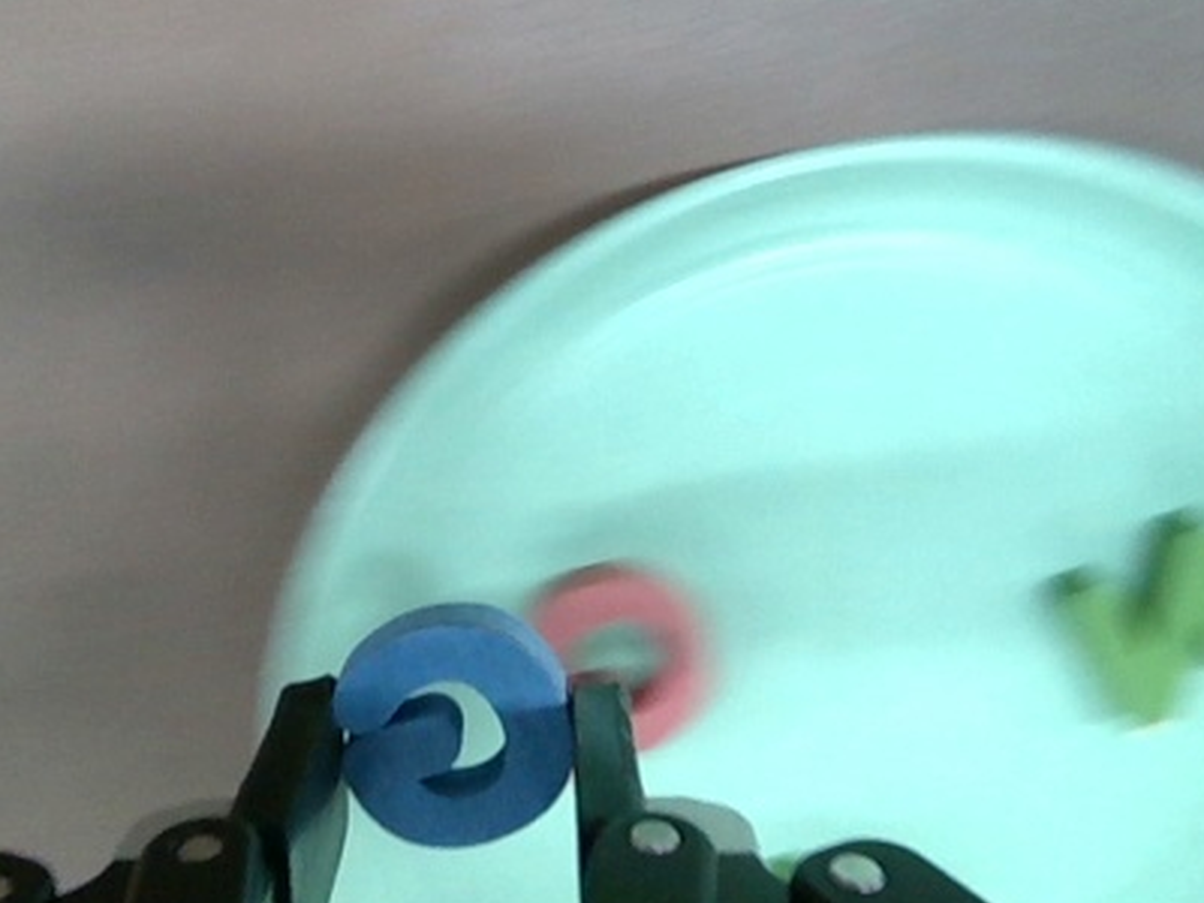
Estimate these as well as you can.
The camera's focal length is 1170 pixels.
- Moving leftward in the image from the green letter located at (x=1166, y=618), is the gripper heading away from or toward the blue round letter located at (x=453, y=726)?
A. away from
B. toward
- B.
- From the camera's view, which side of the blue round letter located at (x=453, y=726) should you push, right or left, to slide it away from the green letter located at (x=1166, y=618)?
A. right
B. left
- A.
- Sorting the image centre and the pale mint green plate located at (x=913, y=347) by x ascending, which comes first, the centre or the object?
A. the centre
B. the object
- A.
